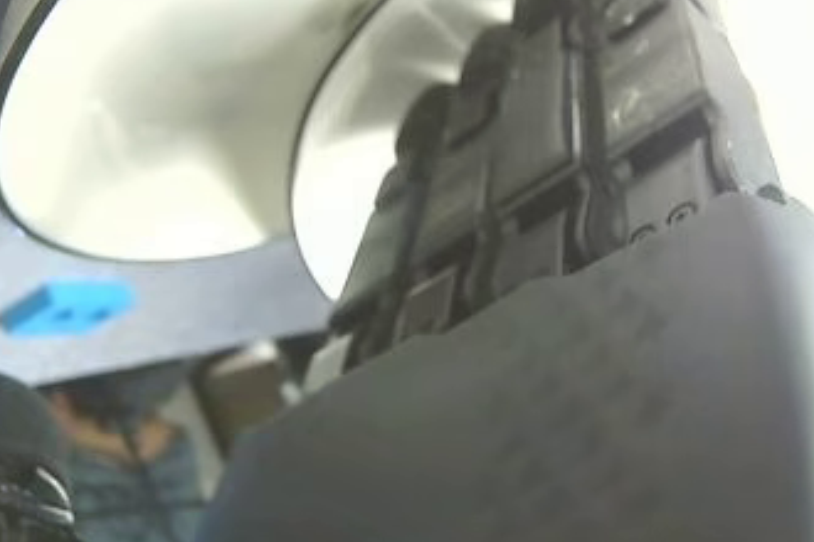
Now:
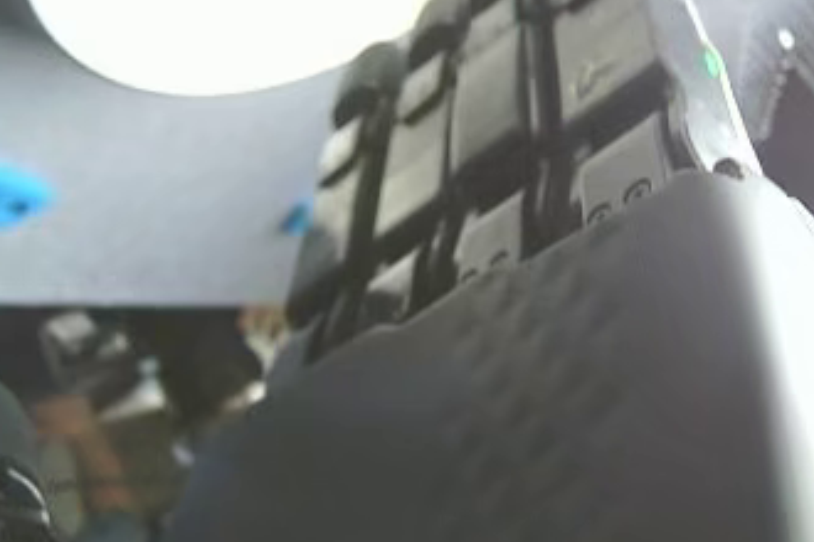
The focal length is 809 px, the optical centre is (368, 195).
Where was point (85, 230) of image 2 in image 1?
[174, 307]
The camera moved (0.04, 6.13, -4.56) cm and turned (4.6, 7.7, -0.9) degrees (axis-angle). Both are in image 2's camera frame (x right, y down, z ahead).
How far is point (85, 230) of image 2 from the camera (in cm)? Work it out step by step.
Match in image 1: (174, 307)
Lens distortion: small
With the camera's turn undone = (174, 307) rotated by (-4.6, -7.7, 0.9) degrees = (48, 376)
Shift in y = 376 - 230 = 146 px
Pixels from centre = 376 - 195 = 181 px
Depth = (focal length * move down - pixels from centre * move ahead) / shift = (809 * 6.13 - 181 * (-4.56)) / 146 = (4959.17 - (-825.36)) / 146 = 5784.53 / 146 = 39.6 cm
